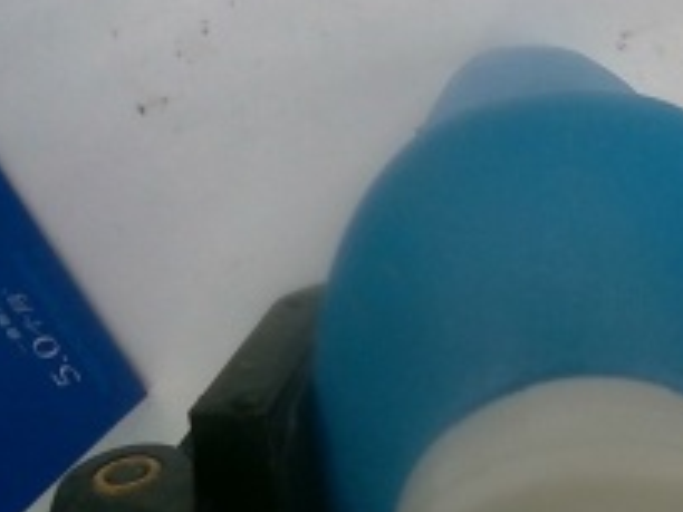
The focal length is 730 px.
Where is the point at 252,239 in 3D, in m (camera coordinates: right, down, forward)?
(-0.026, -0.005, 0.232)

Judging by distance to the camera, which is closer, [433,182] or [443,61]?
[433,182]

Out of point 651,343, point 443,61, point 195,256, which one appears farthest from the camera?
point 195,256

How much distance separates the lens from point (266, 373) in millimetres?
85

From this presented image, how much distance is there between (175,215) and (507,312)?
178mm

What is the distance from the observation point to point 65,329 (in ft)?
0.767

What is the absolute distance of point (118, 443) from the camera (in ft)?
0.853

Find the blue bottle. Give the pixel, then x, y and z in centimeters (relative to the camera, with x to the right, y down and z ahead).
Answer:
[574,269], at (2.3, 0.1, 6.9)

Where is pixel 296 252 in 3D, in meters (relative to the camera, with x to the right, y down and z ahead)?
(-0.013, -0.001, 0.230)

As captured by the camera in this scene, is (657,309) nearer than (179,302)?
Yes

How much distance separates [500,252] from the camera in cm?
7.2

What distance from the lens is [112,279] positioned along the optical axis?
24.6 cm

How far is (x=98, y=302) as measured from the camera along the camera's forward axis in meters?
0.249

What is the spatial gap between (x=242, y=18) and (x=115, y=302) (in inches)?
3.87

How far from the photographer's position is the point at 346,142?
0.711 feet

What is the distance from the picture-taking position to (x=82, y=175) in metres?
0.238

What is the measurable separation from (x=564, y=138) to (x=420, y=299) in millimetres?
23
